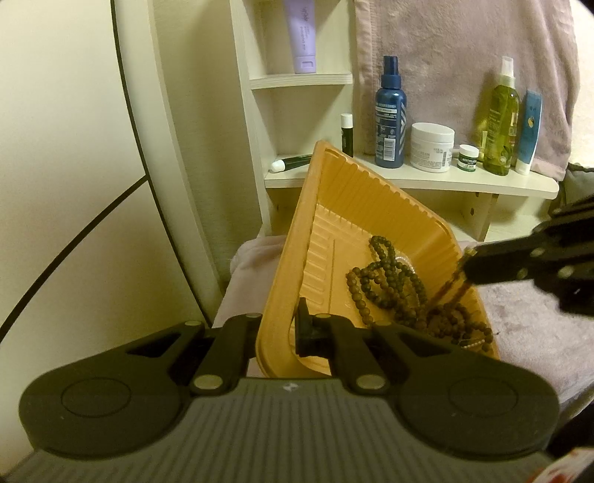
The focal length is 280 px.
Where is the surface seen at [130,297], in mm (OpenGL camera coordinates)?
(-258, -98, -383)

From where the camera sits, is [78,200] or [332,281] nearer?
[332,281]

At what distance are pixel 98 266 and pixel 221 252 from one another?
0.284 meters

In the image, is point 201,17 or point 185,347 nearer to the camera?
point 185,347

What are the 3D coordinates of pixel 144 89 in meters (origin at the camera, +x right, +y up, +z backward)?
(-0.228, 0.230, -0.343)

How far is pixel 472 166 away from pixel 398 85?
16.0 cm

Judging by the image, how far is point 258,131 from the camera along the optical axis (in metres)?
0.327

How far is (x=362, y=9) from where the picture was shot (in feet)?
0.872

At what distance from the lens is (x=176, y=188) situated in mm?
449

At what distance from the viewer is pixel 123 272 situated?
37.0cm

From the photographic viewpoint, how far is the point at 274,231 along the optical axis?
403mm

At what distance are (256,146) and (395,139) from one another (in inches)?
7.13

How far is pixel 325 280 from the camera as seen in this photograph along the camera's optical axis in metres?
0.233

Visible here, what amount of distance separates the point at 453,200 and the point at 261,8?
433mm

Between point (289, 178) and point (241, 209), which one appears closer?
point (289, 178)

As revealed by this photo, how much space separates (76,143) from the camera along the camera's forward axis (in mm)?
264

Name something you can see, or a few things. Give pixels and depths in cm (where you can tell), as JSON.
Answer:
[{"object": "blue spray bottle", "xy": [390, 115], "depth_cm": 31.0}, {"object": "bracelet", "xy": [450, 288]}, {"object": "blue tube", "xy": [529, 134]}, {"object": "green bottle", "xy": [499, 123], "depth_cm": 28.6}, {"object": "purple tube", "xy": [303, 37], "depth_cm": 26.9}, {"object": "orange plastic tray", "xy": [327, 222], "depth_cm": 30.3}]

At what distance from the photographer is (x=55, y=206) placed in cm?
24.1
